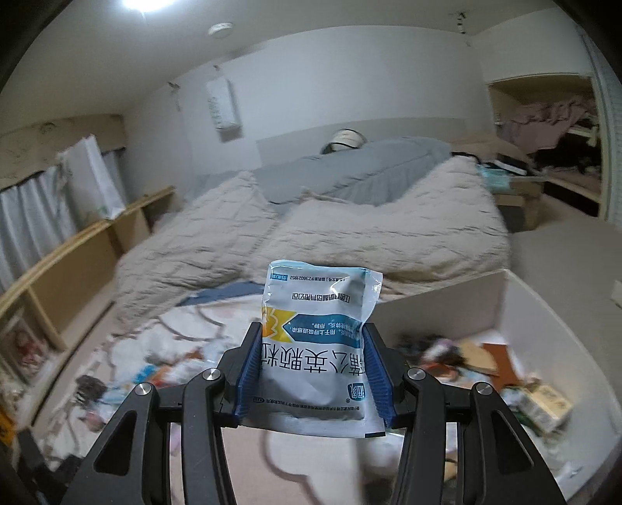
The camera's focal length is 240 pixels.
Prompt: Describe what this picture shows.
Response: A black gripper holds a white packet with printed labels in front of a bed with rumpled covers, with wooden shelving on the left and an open bin of clutter on the right.

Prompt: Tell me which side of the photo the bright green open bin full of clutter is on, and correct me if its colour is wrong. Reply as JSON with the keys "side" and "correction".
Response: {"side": "right", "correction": "The open bin is white, not bright green."}

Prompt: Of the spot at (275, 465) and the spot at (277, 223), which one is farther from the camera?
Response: The spot at (277, 223)

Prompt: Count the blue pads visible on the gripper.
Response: Two blue pads

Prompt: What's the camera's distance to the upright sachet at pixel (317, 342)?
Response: Around 106 millimetres

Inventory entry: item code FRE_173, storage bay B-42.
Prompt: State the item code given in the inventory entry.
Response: The item code is FRE_173.

